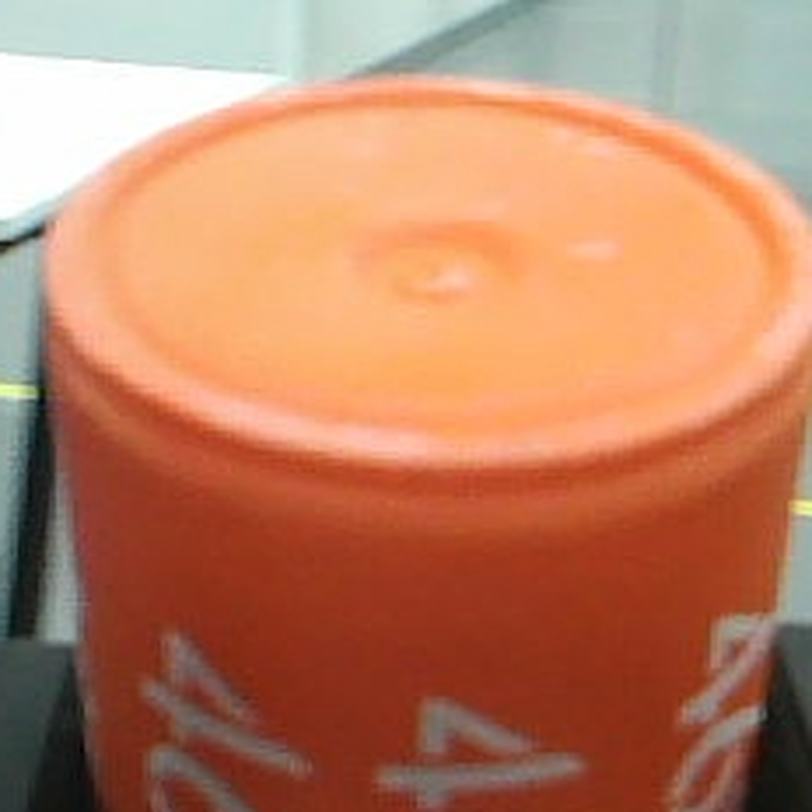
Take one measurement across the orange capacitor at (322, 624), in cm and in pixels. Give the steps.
Actual size: about 3.7 cm
Edges: (78, 624), (775, 624)
Size in the image = 775 - 78 = 697 px
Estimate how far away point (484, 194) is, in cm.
9.7
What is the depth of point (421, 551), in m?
0.08
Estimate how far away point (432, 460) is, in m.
0.08
